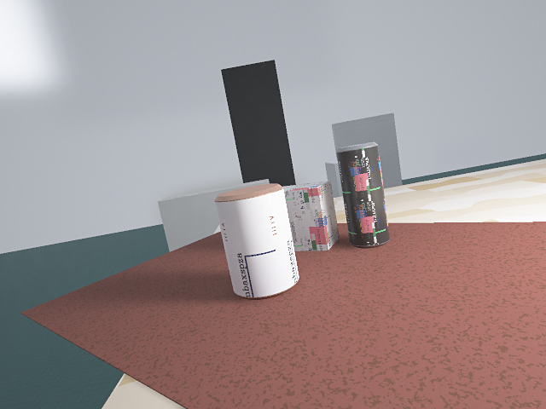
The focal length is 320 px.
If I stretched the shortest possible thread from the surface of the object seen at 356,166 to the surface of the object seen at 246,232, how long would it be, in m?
~0.10 m
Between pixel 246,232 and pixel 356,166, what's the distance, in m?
~0.17 m
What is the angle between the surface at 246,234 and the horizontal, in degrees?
~90 deg
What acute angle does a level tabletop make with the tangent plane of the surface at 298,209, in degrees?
~90 deg
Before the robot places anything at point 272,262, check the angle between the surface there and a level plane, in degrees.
~90 deg
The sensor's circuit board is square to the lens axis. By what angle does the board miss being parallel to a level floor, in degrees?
~81 deg
